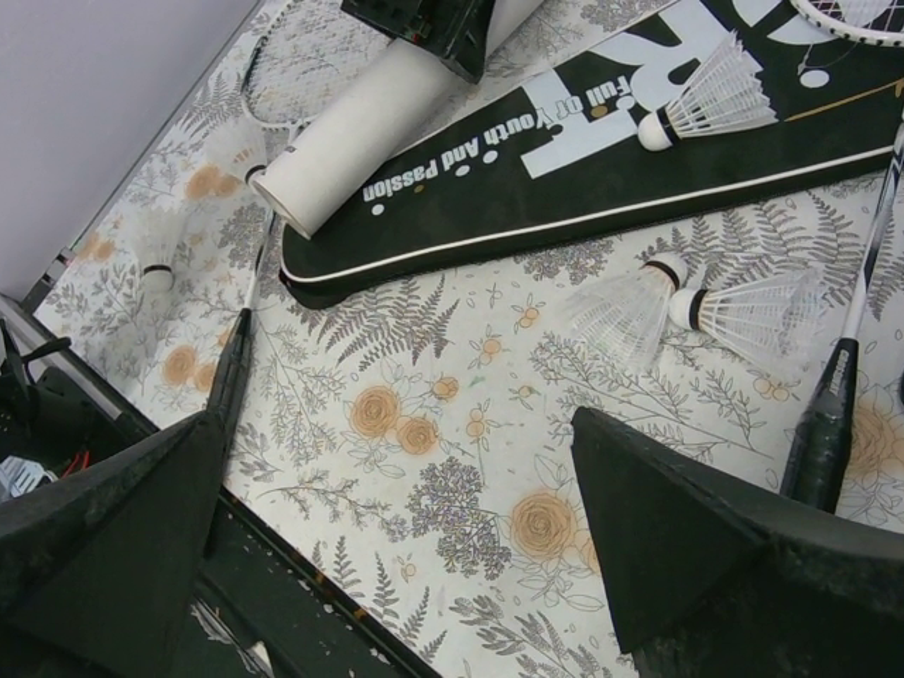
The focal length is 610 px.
If this scene were split into depth-ordered layers for compositing, would the layer for the white cardboard tube sit below the layer for the black handle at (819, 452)?
yes
Placing cropped thumbnails of the white cardboard tube and the black handle side by side in their original left-to-right order, which would be at the left end, the black handle or the white cardboard tube?
the white cardboard tube
If you had to nudge the black handle into the gripper's reach, which direction, left or right, in the camera frame would you nudge it?
left
Pulled directly away from the camera, would the white cardboard tube lead the way ahead of the black handle?
yes
Sliding a ruler held flat across the picture from its top edge downward, which of the black handle or the white cardboard tube does the ruler reach first?
the white cardboard tube
